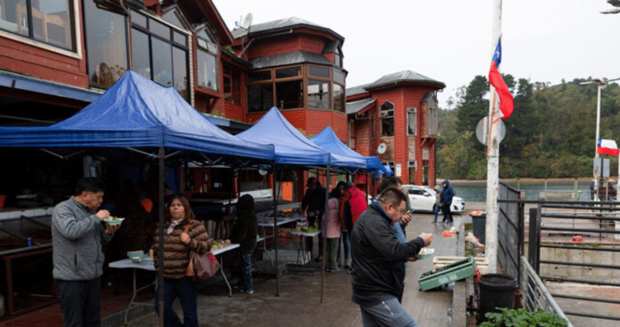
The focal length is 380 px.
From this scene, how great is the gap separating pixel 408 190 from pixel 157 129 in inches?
760

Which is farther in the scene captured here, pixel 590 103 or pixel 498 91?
pixel 590 103

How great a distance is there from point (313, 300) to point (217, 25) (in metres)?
11.5

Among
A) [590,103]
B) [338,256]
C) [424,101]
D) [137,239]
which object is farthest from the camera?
[590,103]

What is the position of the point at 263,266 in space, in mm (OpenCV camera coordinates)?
(-1050, 2308, 8469)

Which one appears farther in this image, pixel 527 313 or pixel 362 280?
pixel 527 313

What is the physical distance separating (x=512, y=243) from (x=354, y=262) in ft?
15.8

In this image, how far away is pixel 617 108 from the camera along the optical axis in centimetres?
6562

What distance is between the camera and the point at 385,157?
2983cm

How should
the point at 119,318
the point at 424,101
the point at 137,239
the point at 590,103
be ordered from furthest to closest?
1. the point at 590,103
2. the point at 424,101
3. the point at 137,239
4. the point at 119,318

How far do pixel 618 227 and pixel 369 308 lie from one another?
18.4 metres

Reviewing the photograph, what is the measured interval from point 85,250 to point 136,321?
7.66 feet

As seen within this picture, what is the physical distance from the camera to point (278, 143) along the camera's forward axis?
779 cm

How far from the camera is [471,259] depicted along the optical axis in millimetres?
6988

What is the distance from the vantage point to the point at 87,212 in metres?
3.80

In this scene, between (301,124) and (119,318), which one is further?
(301,124)

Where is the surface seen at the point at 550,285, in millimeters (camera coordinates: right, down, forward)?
(8248, 4189, 12953)

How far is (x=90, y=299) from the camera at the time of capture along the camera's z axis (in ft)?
12.7

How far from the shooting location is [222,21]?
14.3 meters

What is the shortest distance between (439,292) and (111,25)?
9651 mm

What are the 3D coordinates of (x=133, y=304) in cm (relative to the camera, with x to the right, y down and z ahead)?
(-262, 208, 558)

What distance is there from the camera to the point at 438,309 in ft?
20.7

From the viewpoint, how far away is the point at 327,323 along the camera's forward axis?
558 cm
